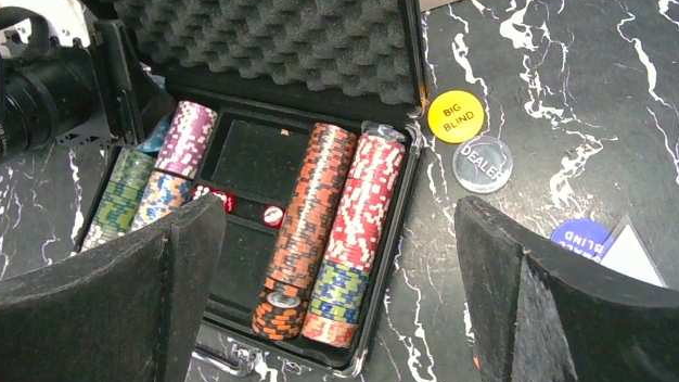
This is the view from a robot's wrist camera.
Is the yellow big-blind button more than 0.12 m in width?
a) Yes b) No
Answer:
b) No
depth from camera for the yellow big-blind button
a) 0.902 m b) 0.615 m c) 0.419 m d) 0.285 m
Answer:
c) 0.419 m
